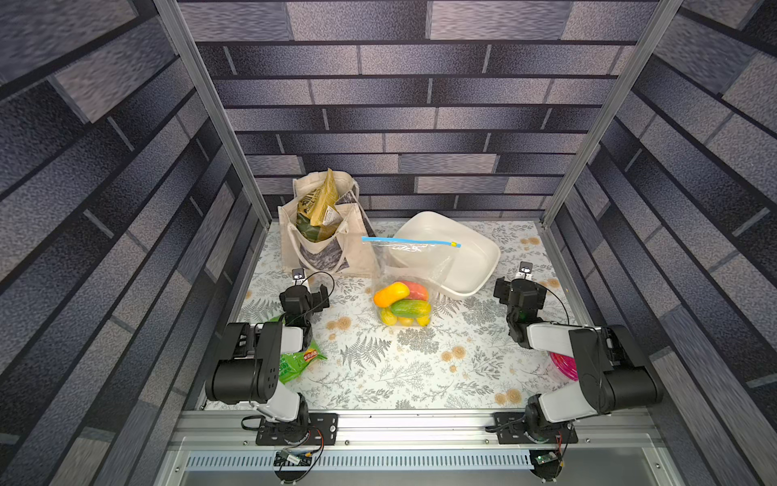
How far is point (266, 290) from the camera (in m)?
1.023
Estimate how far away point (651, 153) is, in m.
0.765
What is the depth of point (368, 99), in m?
0.898
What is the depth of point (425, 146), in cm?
102.6
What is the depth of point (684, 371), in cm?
68.0
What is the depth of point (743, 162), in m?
0.558
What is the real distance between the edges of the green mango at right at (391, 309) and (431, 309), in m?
0.119
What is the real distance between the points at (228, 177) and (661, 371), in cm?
137.5
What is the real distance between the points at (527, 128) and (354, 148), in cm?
58.4
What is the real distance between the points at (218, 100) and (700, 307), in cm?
135.3
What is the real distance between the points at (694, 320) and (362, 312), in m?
0.839
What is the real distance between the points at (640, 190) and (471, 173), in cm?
50.5
